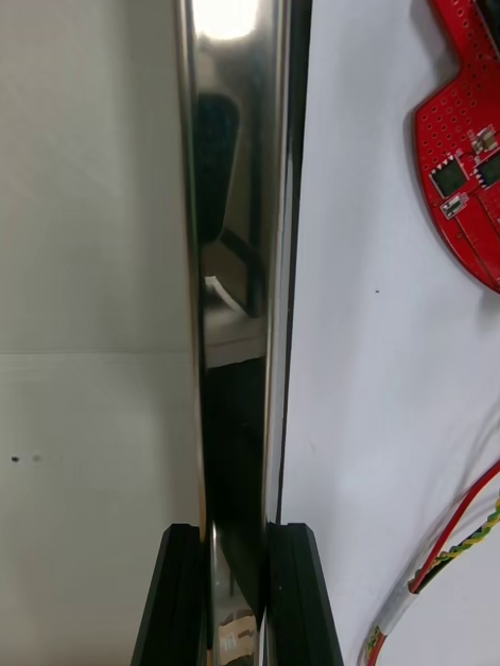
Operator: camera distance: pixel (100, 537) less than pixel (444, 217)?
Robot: No
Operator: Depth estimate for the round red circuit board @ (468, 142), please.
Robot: Roughly 9.5cm
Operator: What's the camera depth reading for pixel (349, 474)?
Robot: Roughly 13.7cm
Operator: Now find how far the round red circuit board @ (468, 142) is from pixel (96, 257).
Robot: Roughly 8.9cm
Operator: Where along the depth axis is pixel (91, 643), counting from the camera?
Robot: Roughly 16.2cm
